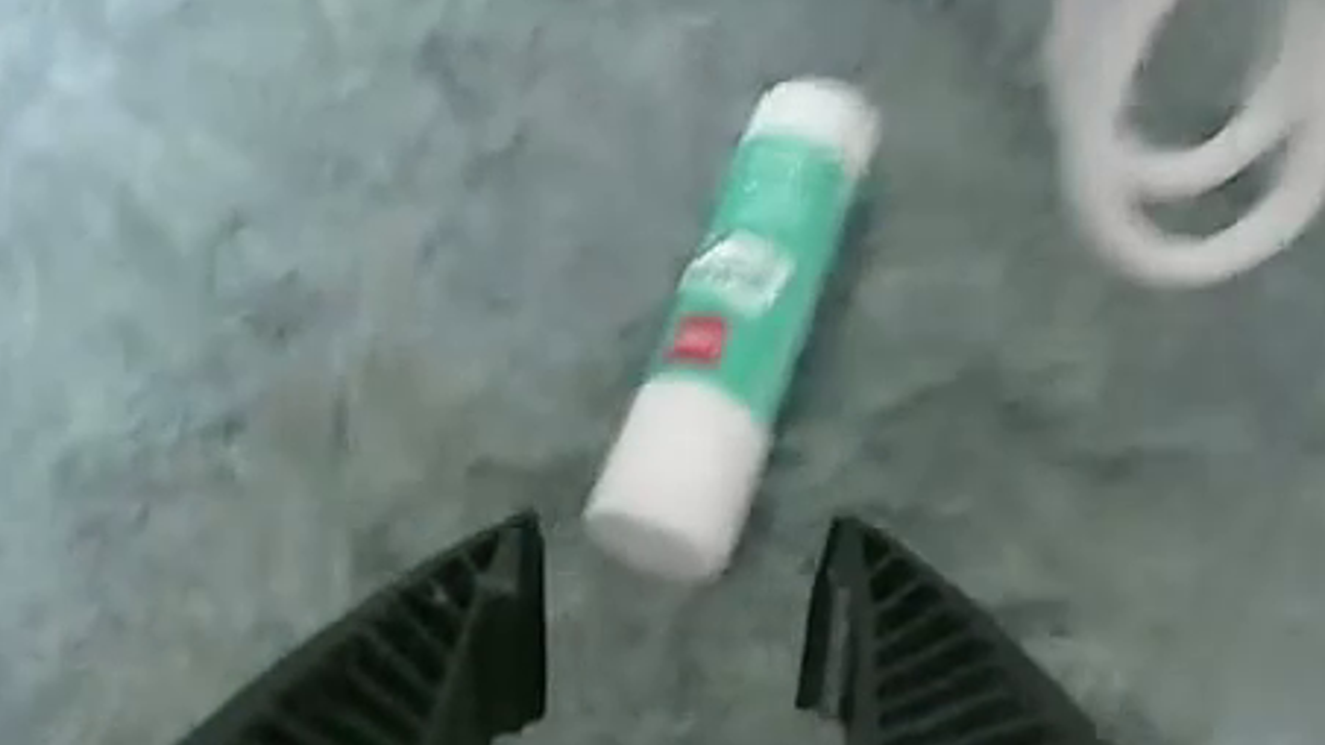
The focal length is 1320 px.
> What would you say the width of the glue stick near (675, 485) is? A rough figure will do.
around 2 centimetres
